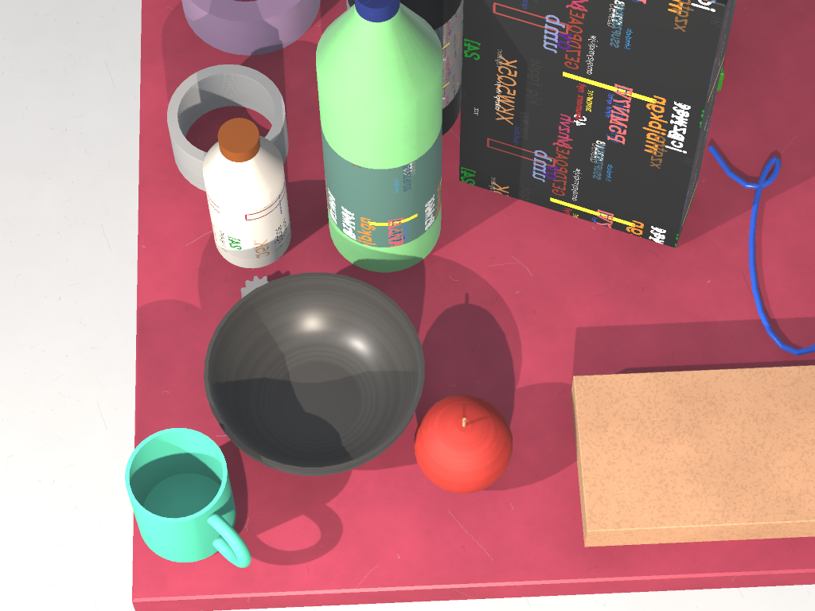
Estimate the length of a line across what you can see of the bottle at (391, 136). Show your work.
True size ≈ 8.6 cm
Endpoints: (321, 136), (442, 136)
Size in the image = 442 - 321 = 121 px
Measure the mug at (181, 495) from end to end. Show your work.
True size ≈ 10.2 cm
Endpoints: (164, 429), (198, 559)
Size in the image = √((198 - 164)² + (559 - 429)²) = 134 px
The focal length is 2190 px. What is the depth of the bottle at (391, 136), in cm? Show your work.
Distance from the camera = focal length × true size / size in the image = 2190 × 8.6 / 121 = 155.7 cm
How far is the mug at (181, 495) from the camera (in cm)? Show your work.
Distance from the camera = focal length × true size / size in the image = 2190 × 10.2 / 134 = 166.7 cm
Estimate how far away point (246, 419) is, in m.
1.623
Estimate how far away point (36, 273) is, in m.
2.648
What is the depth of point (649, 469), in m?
1.583
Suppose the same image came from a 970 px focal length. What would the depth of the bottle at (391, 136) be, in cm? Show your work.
Distance from the camera = focal length × true size / size in the image = 970 × 8.6 / 121 = 68.9 cm
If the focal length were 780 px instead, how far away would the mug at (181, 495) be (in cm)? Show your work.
Distance from the camera = focal length × true size / size in the image = 780 × 10.2 / 134 = 59.4 cm
